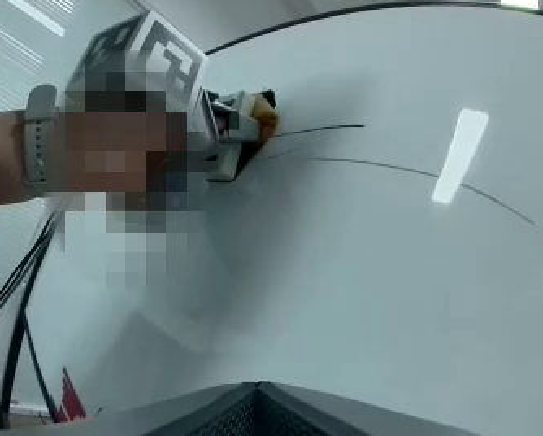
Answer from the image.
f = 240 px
Operator: Estimate depth: the lines at 399,168. (in metres) No need to be exact.
Robot: approx. 0.20 m
Operator: Estimate depth: the eraser at 267,121. (in metres) No need to be exact.
Robot: approx. 0.29 m
Operator: Estimate depth: pixel 130,80. (in metres) No need to be exact.
Robot: approx. 0.14 m
Operator: Estimate depth: pixel 342,119. (in metres) No need to be exact.
Robot: approx. 0.25 m
Operator: Estimate depth: pixel 379,404. (in metres) No need to be exact.
Robot: approx. 0.12 m
Operator: Estimate depth: pixel 46,345. (in metres) No need to be exact.
Robot: approx. 0.39 m
Operator: Looking at this photo, would you say pixel 116,179 is nearer to the camera than pixel 80,290?
Robot: yes
Operator: how far the eraser at 267,121 from pixel 130,80
(in metres) No need to be exact.
Robot: approx. 0.18 m
